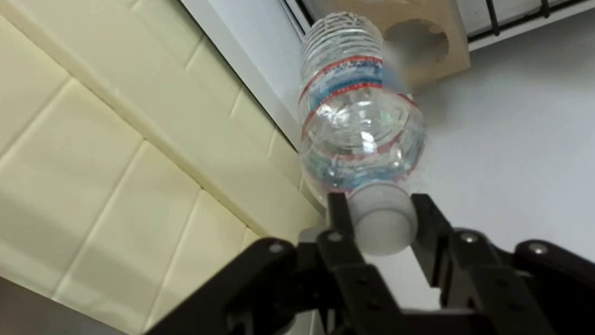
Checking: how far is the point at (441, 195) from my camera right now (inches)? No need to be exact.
22
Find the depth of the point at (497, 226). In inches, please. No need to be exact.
19
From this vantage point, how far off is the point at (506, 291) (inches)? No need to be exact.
4
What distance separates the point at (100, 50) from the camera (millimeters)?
375
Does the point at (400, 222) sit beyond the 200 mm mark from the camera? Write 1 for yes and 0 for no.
0
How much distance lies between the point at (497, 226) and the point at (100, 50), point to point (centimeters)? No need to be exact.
48
